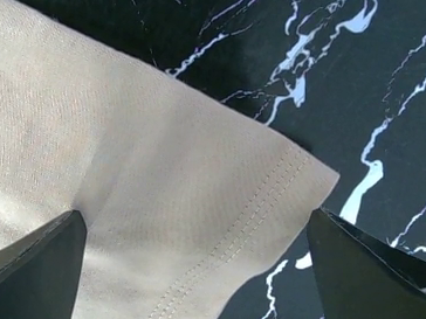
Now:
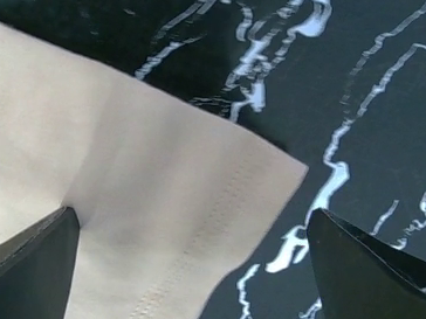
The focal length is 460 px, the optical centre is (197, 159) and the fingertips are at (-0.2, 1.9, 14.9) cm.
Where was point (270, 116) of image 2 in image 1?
[310, 112]
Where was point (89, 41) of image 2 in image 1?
[136, 29]
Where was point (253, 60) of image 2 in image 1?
[297, 54]
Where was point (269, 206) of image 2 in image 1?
[298, 211]
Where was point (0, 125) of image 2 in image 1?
[38, 118]
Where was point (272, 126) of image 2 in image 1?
[310, 123]
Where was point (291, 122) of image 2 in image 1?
[331, 119]
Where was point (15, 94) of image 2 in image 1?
[54, 87]
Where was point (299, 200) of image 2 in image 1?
[332, 200]
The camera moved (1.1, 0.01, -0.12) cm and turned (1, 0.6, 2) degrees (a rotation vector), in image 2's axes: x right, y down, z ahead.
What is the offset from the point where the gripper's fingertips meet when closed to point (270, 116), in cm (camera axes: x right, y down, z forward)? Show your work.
In image 1: (310, 112)
Lens distortion: small
Corrected for the turn = (310, 112) rotated by (-1, -0.6, -2) degrees = (303, 116)
Parallax in x = 303 - 270 = 33 px
Pixels from centre = 303 - 197 = 106 px
Depth = (focal length · move right - pixels from centre · move ahead) / parallax = (460 · 1.1 - 106 · (-0.12)) / 33 = (506 - (-12.72)) / 33 = 518.72 / 33 = 15.7 cm
Right of the camera = (x - centre x) · depth / focal length = (270 - 197) · 15.7 / 460 = 2.5 cm
Down from the camera = (y - centre y) · depth / focal length = (116 - 159) · 15.7 / 460 = -1.5 cm
Offset = (right, down, depth) - fingertips = (2.5, -1.5, 15.7) - (-0.2, 1.9, 14.9) = (2.7, -3.4, 0.8) cm
Between the fingers? no
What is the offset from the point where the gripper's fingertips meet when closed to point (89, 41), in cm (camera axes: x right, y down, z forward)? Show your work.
In image 1: (136, 29)
Lens distortion: small
Corrected for the turn = (136, 29) rotated by (-1, -0.6, -2) degrees = (127, 40)
Parallax in x = 127 - 89 = 38 px
Pixels from centre = 127 - 197 = -70 px
Depth = (focal length · move right - pixels from centre · move ahead) / parallax = (460 · 1.1 - (-70) · (-0.12)) / 38 = (506 - 8.4) / 38 = 497.6 / 38 = 13.1 cm
Right of the camera = (x - centre x) · depth / focal length = (89 - 197) · 13.1 / 460 = -3.1 cm
Down from the camera = (y - centre y) · depth / focal length = (41 - 159) · 13.1 / 460 = -3.4 cm
Offset = (right, down, depth) - fingertips = (-3.1, -3.4, 13.1) - (-0.2, 1.9, 14.9) = (-2.9, -5.3, -1.8) cm
Between the fingers? no
